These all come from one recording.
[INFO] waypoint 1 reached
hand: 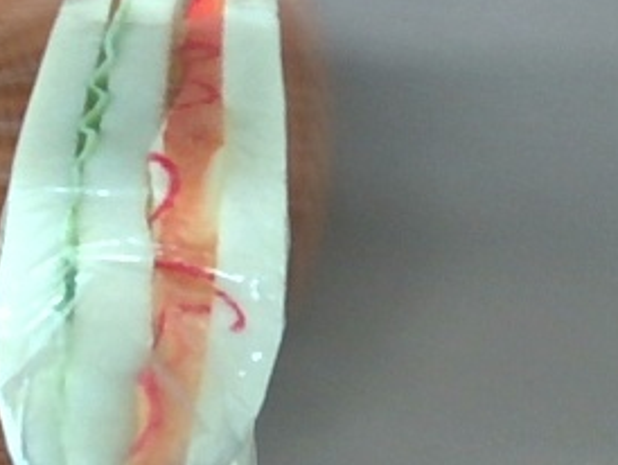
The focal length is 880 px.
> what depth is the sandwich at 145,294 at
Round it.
roughly 5 inches
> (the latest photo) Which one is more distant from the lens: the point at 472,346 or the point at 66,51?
the point at 472,346
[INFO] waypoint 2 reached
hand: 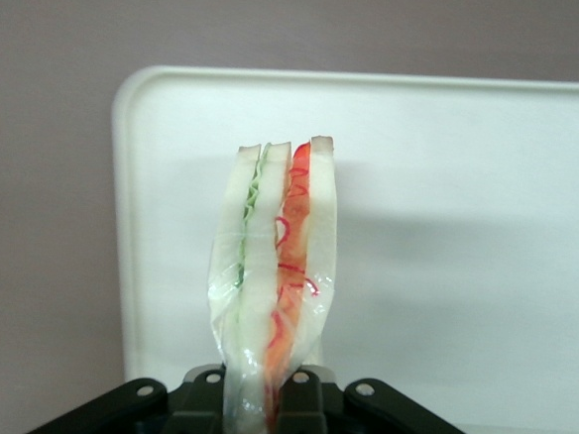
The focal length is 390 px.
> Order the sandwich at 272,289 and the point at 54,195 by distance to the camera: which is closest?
the sandwich at 272,289
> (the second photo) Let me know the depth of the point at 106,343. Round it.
roughly 12 inches
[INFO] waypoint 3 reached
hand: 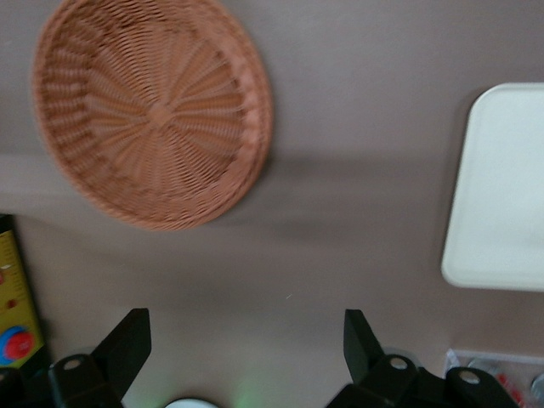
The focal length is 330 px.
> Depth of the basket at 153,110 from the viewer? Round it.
roughly 17 inches
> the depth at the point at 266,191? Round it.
roughly 18 inches
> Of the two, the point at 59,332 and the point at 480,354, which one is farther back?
the point at 59,332
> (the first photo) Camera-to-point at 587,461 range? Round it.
roughly 15 inches
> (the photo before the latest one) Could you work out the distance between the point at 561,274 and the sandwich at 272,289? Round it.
roughly 9 inches
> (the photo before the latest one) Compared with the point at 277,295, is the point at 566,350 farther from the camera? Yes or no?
yes
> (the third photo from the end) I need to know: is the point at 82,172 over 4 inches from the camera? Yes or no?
yes
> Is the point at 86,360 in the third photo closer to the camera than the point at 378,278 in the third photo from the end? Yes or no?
yes
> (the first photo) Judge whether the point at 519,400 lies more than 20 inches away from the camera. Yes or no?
no
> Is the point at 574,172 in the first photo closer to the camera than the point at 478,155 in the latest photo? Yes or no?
yes
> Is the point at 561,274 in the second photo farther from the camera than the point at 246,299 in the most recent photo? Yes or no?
no
